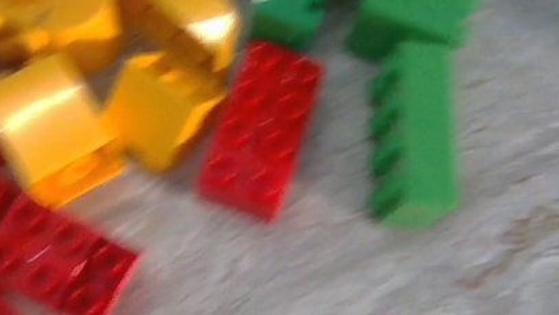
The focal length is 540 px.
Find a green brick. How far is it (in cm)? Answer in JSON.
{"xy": [414, 192], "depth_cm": 18.7}
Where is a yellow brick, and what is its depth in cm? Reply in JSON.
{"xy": [40, 109], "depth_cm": 18.1}
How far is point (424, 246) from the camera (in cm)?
21.6
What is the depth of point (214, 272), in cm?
20.6
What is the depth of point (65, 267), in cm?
18.1
